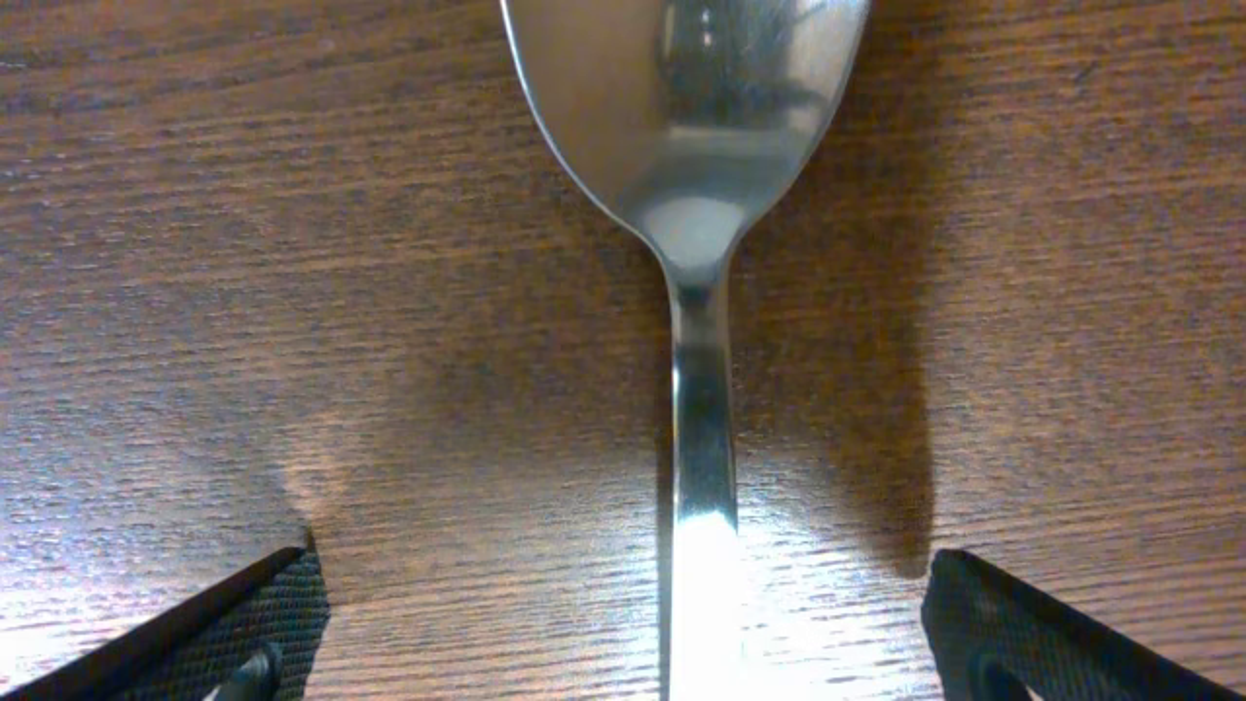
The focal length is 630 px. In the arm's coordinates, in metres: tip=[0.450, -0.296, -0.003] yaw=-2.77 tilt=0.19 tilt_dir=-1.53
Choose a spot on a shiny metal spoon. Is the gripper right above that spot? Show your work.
Shiny metal spoon: at (682, 88)
Spot straight below the gripper: (614, 564)
Gap right in the image: about 0.006 m
Gap up in the image: about 0.068 m
Image right, in the arm's axes = (cos(yaw), sin(yaw)) = (cos(-2.77), sin(-2.77)) = (-0.932, -0.363)
Image up, in the arm's axes = (-sin(yaw), cos(yaw)) = (0.363, -0.932)
Move = gap right * image right + gap up * image up = 0.006 * (-0.932, -0.363) + 0.068 * (0.363, -0.932) = (0.019, -0.066) m
New position = tip + move = (0.450, -0.296) + (0.019, -0.066) = (0.469, -0.362) m
Distance to move = sqrt(0.019^2 + (-0.066)^2) = 0.069 m
Lined up (within 0.02 m)? 0.069 >= 0.02, so no
